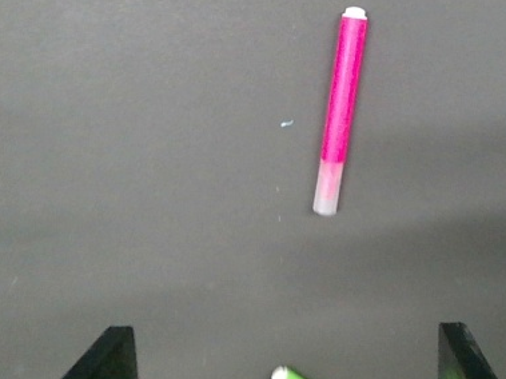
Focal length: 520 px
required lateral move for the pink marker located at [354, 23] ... Right.
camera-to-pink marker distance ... 321 mm.
